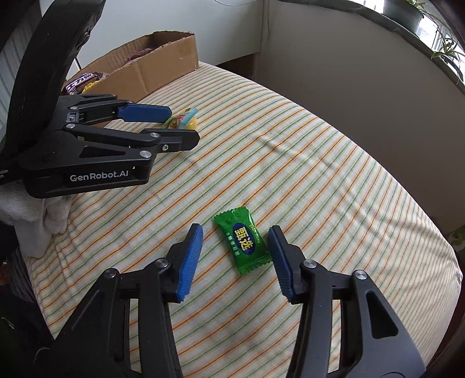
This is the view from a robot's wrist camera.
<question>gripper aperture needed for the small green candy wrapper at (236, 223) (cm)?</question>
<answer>Close to 2.1 cm.</answer>
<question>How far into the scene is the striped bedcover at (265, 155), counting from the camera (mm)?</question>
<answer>Around 156 mm.</answer>
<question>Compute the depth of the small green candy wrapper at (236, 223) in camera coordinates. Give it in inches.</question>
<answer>4.8 in, roughly.</answer>
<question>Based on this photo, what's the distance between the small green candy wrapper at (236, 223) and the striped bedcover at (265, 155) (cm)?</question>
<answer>~6.8 cm</answer>
